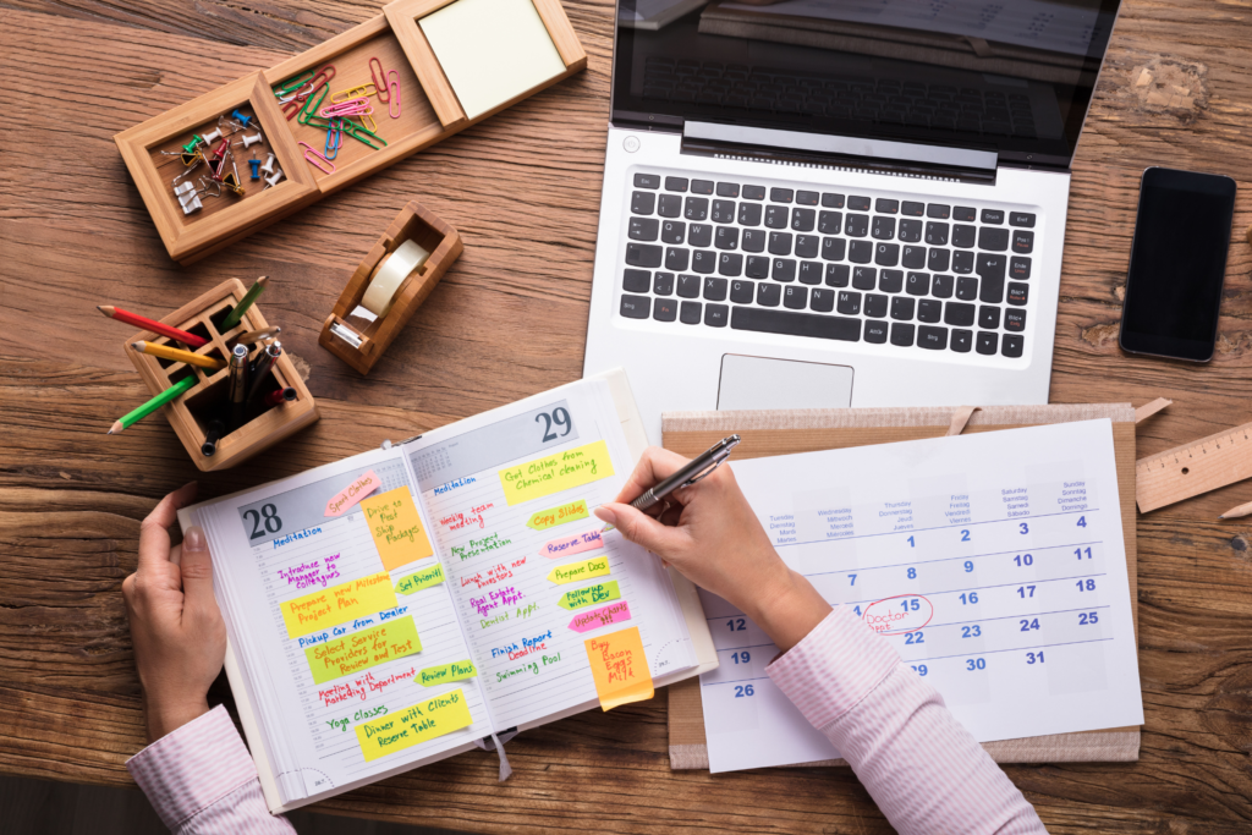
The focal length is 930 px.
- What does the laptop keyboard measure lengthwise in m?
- 0.291 meters
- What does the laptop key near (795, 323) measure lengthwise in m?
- 0.092 meters
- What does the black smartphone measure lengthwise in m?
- 0.135 meters
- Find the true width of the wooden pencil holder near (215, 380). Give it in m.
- 0.086 meters
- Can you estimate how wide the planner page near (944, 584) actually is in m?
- 0.293 meters
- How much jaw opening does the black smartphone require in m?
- 0.068 meters
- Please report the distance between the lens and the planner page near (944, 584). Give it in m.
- 0.648 meters
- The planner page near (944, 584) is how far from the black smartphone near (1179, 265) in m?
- 0.294 meters
